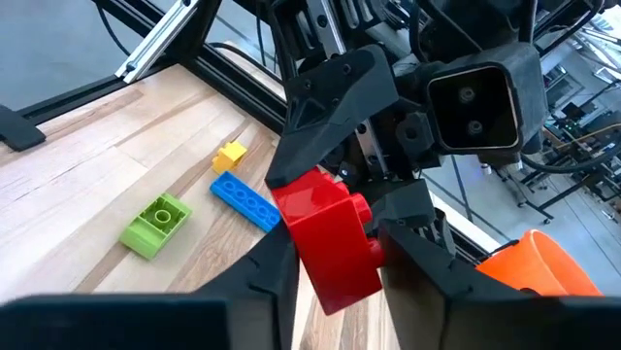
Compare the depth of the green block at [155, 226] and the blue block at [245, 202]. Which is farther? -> the blue block
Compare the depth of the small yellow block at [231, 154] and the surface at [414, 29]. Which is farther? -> the small yellow block at [231, 154]
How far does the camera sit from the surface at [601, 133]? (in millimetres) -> 3513 mm
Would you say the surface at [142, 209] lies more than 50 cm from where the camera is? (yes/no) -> no
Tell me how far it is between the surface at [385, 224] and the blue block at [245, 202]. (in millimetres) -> 282 mm
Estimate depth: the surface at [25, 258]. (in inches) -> 9 in
